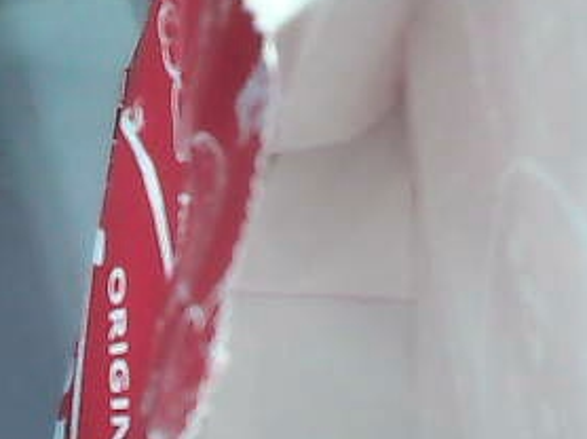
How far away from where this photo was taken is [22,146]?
33.6cm

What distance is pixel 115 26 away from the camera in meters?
0.354

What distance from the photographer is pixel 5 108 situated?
1.109 feet

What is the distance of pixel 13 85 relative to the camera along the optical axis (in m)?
0.341

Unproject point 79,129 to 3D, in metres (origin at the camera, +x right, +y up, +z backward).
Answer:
(-0.076, 0.032, -0.342)

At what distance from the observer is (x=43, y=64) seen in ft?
1.132

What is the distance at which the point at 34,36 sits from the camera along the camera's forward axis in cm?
34.7

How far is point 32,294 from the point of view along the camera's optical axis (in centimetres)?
32.4

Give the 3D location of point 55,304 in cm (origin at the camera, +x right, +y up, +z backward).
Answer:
(-8.2, -2.9, -32.5)

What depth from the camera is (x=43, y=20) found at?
0.349 m

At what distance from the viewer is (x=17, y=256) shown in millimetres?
326
